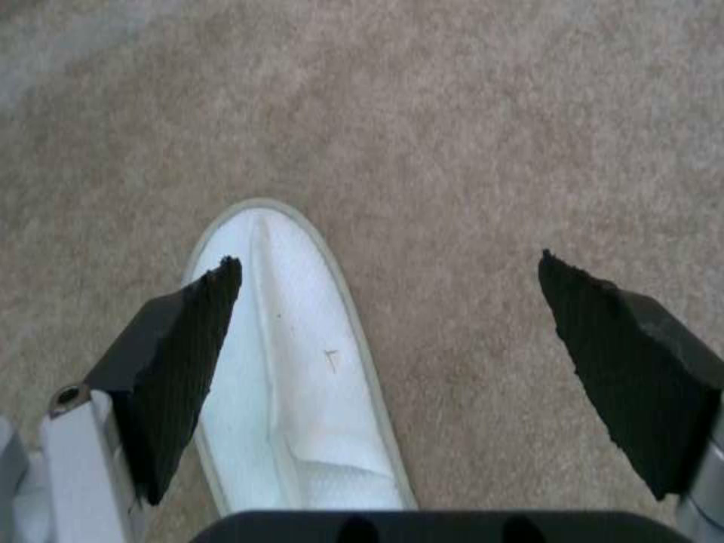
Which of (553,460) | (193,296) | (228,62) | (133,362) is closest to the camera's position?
(133,362)

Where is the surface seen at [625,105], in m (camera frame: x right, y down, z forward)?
(0.213, -0.100, 0.296)

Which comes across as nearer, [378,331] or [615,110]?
[378,331]

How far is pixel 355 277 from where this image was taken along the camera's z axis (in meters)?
0.26

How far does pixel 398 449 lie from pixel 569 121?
23.5cm

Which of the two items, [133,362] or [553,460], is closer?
[133,362]

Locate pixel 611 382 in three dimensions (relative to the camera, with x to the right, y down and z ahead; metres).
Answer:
(0.064, 0.022, 0.094)

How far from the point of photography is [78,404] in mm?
69

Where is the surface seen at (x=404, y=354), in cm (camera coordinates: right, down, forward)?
(2.7, 4.1, 23.9)

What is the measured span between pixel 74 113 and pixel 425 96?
0.31 m

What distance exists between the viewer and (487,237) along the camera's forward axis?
0.26 meters

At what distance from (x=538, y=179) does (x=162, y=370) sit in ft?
0.90

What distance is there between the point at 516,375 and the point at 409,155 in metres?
0.14

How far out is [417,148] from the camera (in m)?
0.29

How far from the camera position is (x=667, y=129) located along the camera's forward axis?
286 millimetres

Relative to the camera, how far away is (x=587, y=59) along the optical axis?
0.31m

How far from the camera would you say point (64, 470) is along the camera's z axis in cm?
6.1

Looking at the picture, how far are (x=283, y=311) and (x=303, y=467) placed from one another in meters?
0.07

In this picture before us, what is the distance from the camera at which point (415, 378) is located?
233 millimetres

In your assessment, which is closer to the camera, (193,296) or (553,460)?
(193,296)

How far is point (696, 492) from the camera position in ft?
0.24

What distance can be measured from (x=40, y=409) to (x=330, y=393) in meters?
0.19

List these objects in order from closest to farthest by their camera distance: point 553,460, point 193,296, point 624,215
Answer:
point 193,296 < point 553,460 < point 624,215
